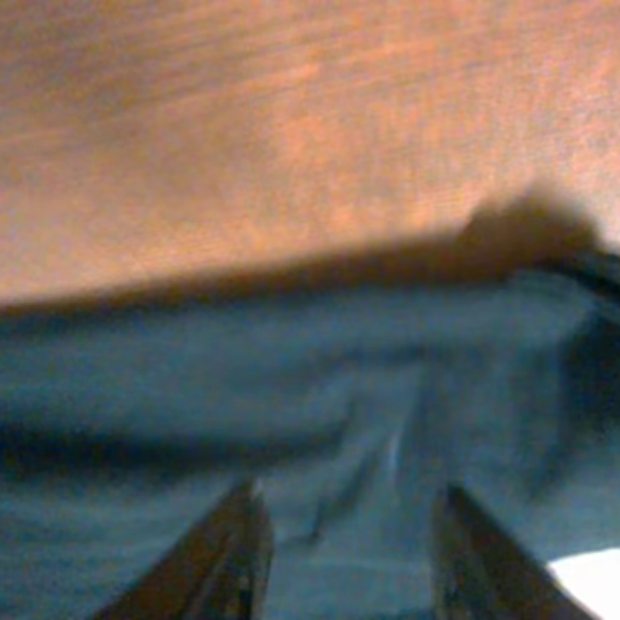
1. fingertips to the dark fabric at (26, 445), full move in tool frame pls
115 millimetres to the left; 56 millimetres down; 87 millimetres forward
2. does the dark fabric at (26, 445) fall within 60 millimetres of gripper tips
no
